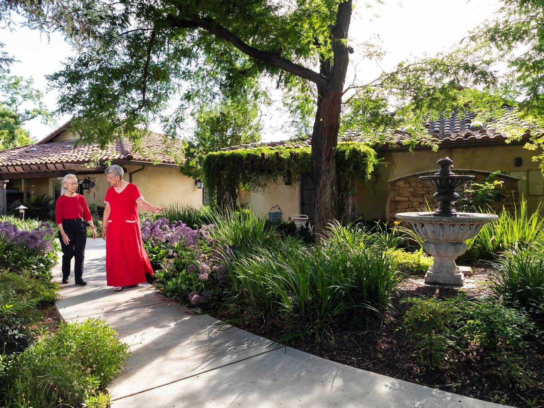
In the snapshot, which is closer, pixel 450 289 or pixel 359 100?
pixel 450 289

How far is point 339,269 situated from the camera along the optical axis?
4249 millimetres

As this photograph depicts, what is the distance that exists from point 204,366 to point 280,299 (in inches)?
46.2

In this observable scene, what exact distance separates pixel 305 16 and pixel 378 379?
5.75 meters

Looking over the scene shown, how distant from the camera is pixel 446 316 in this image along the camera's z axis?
3413 millimetres

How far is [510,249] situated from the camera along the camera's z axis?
6819 mm

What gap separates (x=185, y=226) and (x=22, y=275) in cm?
228

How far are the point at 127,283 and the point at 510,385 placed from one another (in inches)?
188

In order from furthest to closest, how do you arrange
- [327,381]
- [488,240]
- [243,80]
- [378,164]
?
[378,164]
[243,80]
[488,240]
[327,381]

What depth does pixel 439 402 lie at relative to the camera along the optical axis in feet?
8.81

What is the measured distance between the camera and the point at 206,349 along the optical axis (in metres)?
3.64

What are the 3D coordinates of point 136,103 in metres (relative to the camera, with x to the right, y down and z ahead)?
(-2.80, -2.07, 8.59)

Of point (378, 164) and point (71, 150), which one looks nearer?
point (378, 164)

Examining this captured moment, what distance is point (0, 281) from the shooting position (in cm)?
433

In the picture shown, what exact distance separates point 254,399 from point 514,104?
7097 mm

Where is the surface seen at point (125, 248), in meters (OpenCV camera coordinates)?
(-2.06, 0.63, 5.88)

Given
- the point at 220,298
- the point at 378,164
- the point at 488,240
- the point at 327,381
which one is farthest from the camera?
the point at 378,164

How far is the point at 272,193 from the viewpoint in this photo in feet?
48.5

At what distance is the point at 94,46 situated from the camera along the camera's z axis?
616cm

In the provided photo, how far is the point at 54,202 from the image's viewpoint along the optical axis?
19095mm

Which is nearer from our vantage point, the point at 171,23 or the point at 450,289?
the point at 450,289

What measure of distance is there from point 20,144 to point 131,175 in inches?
1049

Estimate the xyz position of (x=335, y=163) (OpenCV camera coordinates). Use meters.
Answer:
(1.44, -0.93, 9.44)
